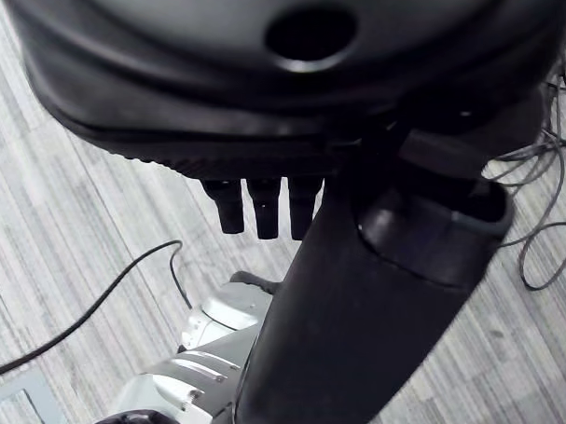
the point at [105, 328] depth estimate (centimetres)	67.4
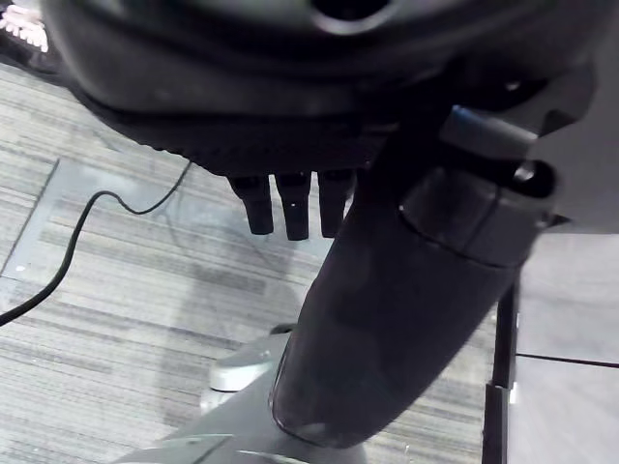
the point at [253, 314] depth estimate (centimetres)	62.4
